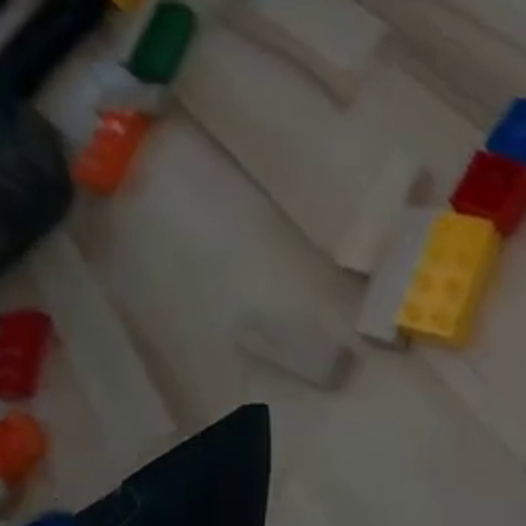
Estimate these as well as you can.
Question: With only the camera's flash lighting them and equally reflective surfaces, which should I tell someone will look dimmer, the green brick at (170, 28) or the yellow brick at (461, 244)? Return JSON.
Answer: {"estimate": "the green brick"}

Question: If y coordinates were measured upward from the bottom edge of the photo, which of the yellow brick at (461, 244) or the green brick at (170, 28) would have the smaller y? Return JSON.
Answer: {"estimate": "the yellow brick"}

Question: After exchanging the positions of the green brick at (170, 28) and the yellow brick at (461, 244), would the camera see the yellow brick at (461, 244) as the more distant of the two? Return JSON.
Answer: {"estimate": "yes"}

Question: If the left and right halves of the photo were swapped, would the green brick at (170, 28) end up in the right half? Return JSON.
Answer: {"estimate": "yes"}

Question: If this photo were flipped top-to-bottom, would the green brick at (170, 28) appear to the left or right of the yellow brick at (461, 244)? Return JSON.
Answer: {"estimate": "left"}

